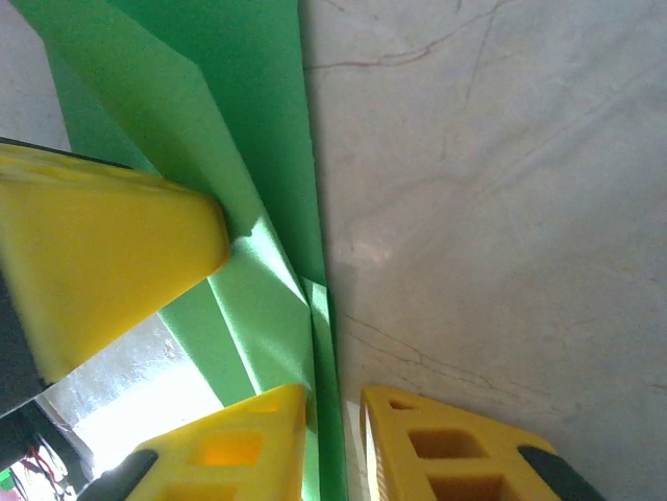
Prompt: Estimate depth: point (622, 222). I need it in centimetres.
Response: Point (622, 222) is at a depth of 5.1 cm.

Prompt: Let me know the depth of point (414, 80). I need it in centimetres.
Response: In this image, the depth of point (414, 80) is roughly 6.1 cm.

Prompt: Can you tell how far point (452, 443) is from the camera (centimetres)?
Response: The camera is separated from point (452, 443) by 7.1 cm.

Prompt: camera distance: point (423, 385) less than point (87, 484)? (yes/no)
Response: Yes.

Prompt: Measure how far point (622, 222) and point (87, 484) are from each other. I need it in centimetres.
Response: In the real scene, point (622, 222) and point (87, 484) are separated by 41.6 cm, point to point.

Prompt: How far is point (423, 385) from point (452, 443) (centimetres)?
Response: Going straight from point (423, 385) to point (452, 443) covers 1.2 cm.

